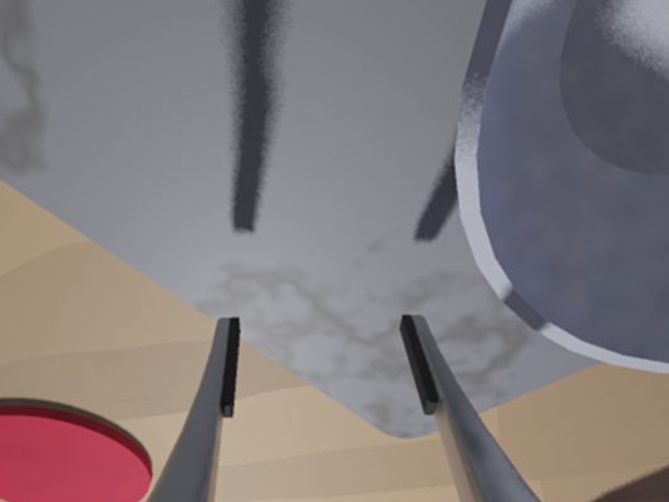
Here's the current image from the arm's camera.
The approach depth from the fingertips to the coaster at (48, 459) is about 1.4 centimeters.
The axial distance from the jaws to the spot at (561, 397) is 1.1 centimeters.
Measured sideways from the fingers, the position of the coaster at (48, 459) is 10.7 centimeters left.
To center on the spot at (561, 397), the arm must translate right.
